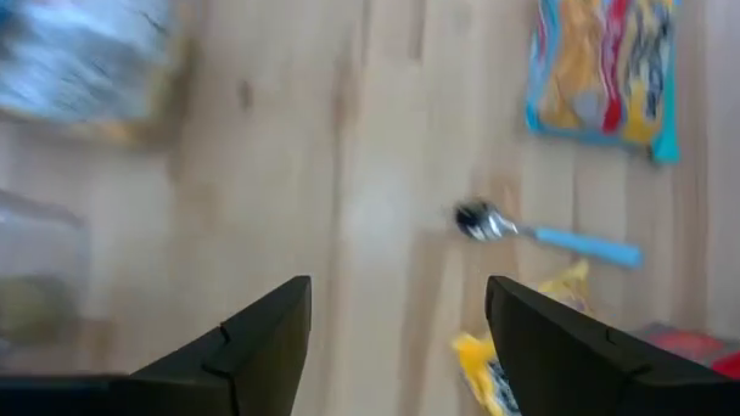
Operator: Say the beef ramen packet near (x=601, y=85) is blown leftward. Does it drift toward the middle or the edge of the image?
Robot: the middle
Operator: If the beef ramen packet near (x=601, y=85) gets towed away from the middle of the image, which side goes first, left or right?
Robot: right
